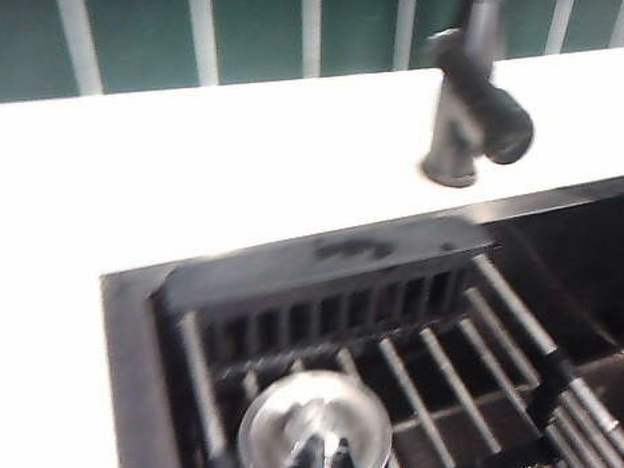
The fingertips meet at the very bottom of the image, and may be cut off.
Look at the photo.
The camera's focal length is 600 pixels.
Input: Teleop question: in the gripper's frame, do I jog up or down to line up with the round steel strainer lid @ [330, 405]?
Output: down
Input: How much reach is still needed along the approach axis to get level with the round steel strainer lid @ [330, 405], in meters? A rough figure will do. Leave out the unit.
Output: 0.20
